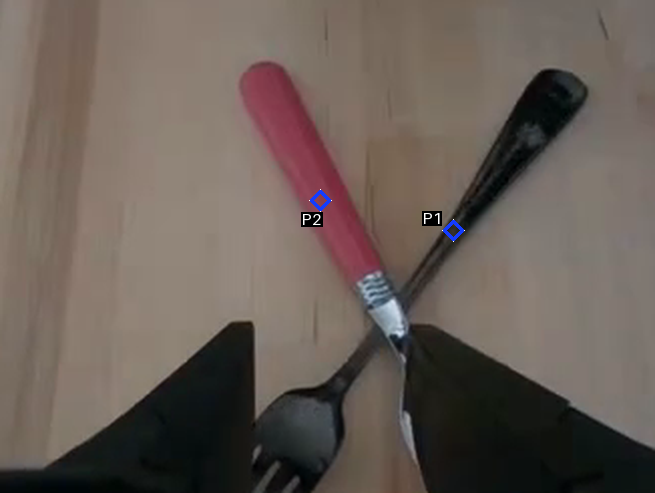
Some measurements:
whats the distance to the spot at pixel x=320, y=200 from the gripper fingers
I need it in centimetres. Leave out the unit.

12.4

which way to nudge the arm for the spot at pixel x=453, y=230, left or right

right

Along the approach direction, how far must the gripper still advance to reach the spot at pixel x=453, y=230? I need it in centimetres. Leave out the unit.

11.2

